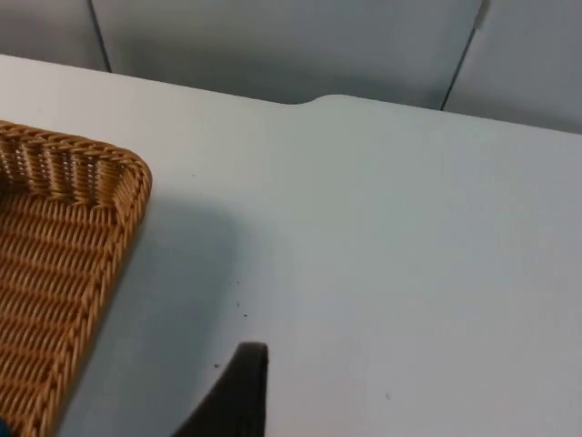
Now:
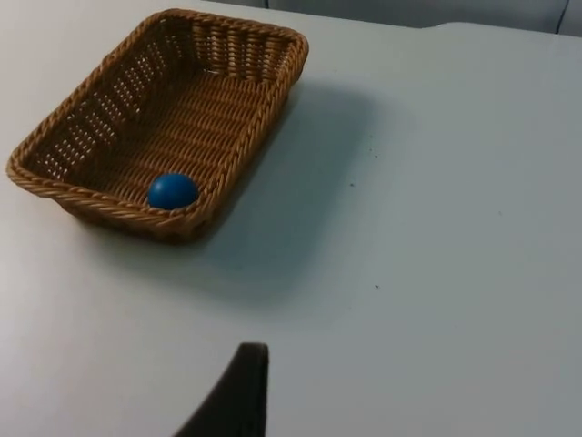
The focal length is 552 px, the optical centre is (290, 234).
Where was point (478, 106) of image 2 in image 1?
[361, 228]
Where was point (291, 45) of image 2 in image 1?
[128, 172]
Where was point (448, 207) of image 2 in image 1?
[329, 392]
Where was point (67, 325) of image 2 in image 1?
out of view
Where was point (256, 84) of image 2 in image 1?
[89, 209]
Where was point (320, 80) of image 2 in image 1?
[175, 192]
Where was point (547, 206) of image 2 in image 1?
[438, 381]
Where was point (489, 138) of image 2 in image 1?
[374, 278]
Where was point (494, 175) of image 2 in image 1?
[380, 336]
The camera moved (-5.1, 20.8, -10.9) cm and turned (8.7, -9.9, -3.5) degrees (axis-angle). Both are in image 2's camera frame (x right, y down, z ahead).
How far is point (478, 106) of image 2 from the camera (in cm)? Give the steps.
In image 1: (361, 228)
Lens distortion: small
With the camera's turn undone = (361, 228) rotated by (-8.7, 9.9, 3.5) degrees = (460, 322)
Disparity in y = 322 − 106 = 216 px
Pixels from centre = 322 − 234 = 88 px
Depth = (focal length × move down − pixels from centre × move ahead) ÷ disparity = (552 × 20.8 − 88 × (-10.9)) ÷ 216 = (11481.6 − (-959.2)) ÷ 216 = 12440.8 ÷ 216 = 57.6 cm
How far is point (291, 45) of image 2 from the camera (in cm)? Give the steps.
In image 1: (128, 172)
Lens distortion: small
With the camera's turn undone = (128, 172) rotated by (-8.7, 9.9, 3.5) degrees = (230, 250)
Disparity in y = 250 − 45 = 205 px
Pixels from centre = 250 − 234 = 16 px
Depth = (focal length × move down − pixels from centre × move ahead) ÷ disparity = (552 × 20.8 − 16 × (-10.9)) ÷ 205 = (11481.6 − (-174.4)) ÷ 205 = 11656 ÷ 205 = 56.9 cm
